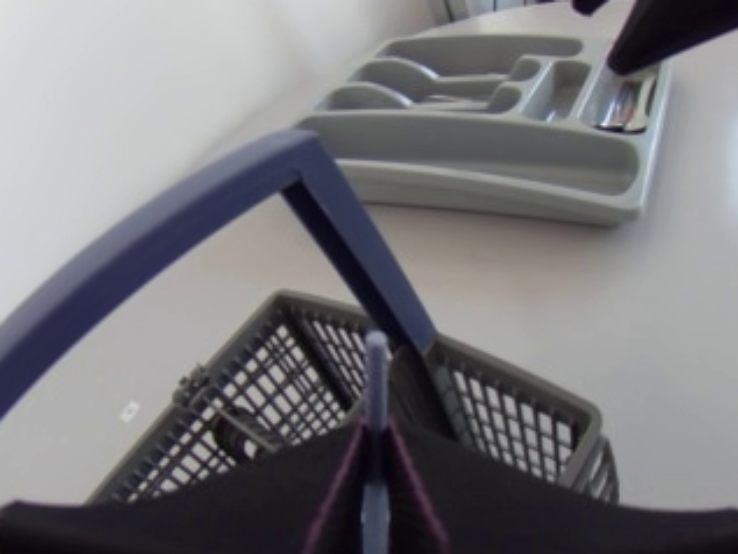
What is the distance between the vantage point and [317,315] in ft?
0.726

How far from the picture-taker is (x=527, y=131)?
0.407m

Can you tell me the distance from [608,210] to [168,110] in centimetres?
60.2

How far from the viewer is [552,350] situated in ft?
0.977

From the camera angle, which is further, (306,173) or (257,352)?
(257,352)

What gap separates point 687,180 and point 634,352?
0.174 m

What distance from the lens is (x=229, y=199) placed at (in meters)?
0.111

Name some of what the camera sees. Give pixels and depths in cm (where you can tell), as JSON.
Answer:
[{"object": "thin pale utensil handle", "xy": [375, 375]}, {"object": "grey basket", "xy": [469, 389], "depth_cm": 18.4}]

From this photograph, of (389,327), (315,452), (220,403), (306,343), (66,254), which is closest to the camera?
(315,452)

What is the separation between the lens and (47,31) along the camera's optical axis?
51.3 cm

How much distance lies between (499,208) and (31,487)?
1.511ft

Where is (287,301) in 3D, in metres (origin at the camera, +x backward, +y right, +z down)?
(-0.227, -0.035, 0.011)

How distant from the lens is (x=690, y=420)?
0.763ft

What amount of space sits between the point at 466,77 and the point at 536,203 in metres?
0.255

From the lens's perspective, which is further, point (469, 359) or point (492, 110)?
point (492, 110)

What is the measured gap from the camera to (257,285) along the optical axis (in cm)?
44.9

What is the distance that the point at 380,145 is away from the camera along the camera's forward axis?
50.7 cm

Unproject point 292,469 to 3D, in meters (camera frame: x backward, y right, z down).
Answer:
(-0.069, -0.011, 0.027)
